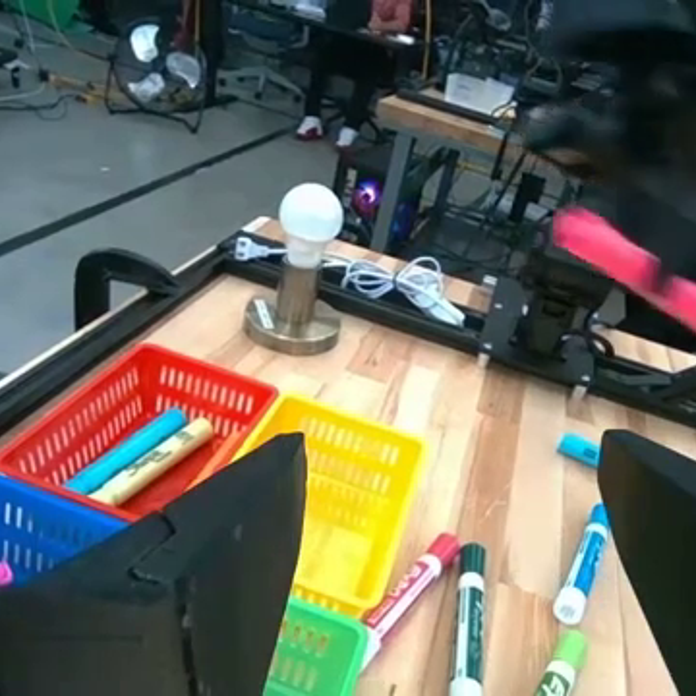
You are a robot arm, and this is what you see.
Could a small leftward step, from the camera's view, help line the gripper up with the pink highlighter at (633, 267)?
no
Would `dist(the pink highlighter at (633, 267)) < dist(the pink marker at (434, 553))` evaluate to true, with dist measured from the camera?
yes
With image x growing to the right, if the target is the pink highlighter at (633, 267) and the gripper is at the pink marker at (434, 553), is the error (target x minus gripper x) positive or negative?
positive
